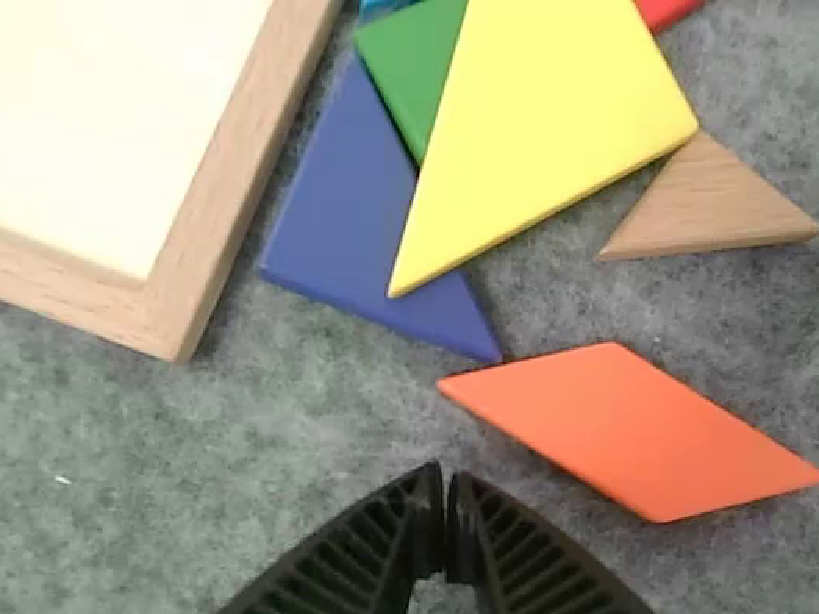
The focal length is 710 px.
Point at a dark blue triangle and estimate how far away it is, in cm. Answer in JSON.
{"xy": [354, 235], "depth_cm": 12.7}
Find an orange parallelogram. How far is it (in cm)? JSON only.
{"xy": [635, 430], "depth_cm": 13.0}
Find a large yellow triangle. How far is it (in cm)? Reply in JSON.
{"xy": [533, 110], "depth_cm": 13.1}
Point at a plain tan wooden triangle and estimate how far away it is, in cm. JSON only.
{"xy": [704, 203], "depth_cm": 13.9}
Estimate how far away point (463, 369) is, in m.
0.14
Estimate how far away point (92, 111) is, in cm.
13.0
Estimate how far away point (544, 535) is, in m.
0.11
